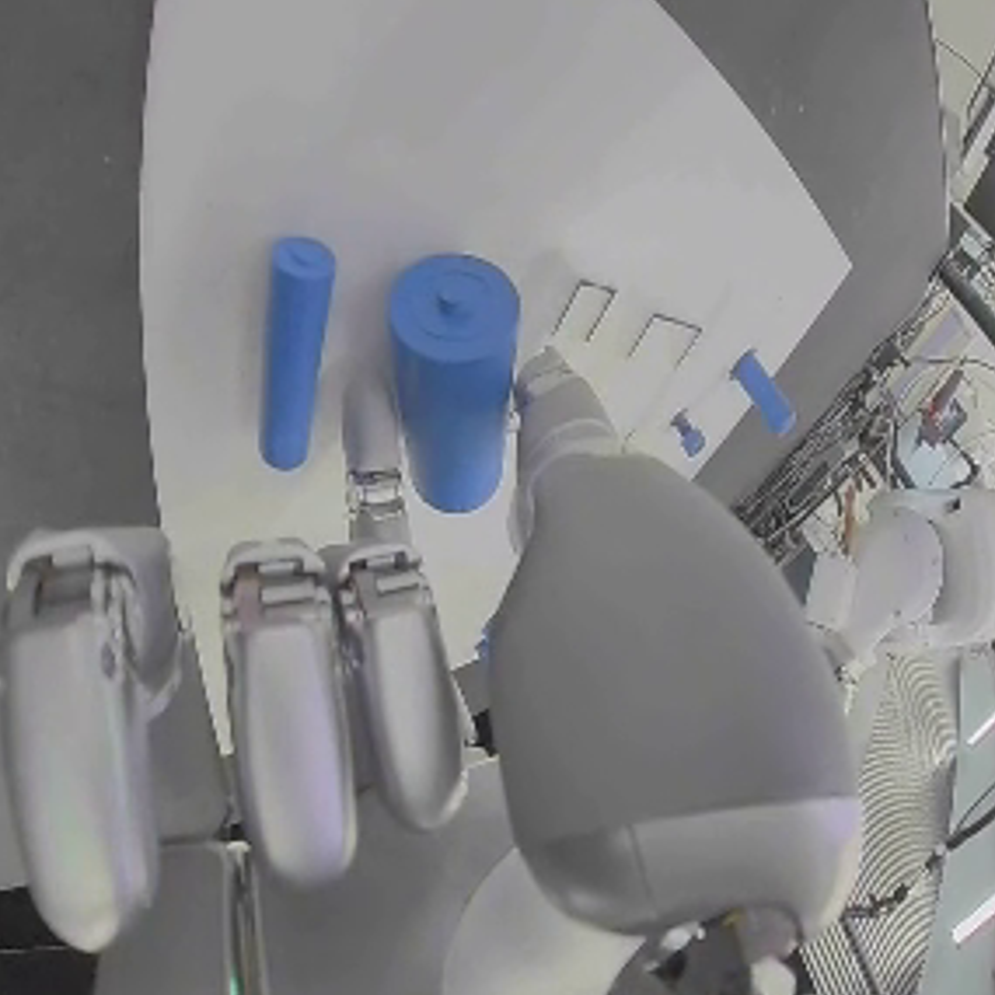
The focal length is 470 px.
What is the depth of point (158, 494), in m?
0.12
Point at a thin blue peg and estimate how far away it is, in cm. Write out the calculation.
Location: (298, 347)
Endpoints: (285, 470), (304, 240)
Apparent span = √((304 - 285)² + (470 - 240)²) = 231 px
Physical span ≈ 5.3 cm
Depth = focal length · physical span / apparent span = 470 · 5.3 / 231 = 10.8 cm
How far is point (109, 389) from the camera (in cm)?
9.5
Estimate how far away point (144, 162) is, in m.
0.07
